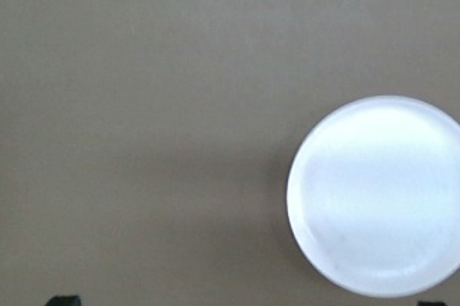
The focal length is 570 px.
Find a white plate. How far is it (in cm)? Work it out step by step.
Location: (387, 178)
Opposite edges: (387, 96), (387, 296)
Apparent size = 296 - 96 = 200 px
Actual size ≈ 18.8 cm
Depth = focal length × actual size / apparent size = 570 × 18.8 / 200 = 53.6 cm
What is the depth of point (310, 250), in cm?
53.5
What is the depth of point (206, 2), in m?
0.532
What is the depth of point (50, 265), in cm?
54.9
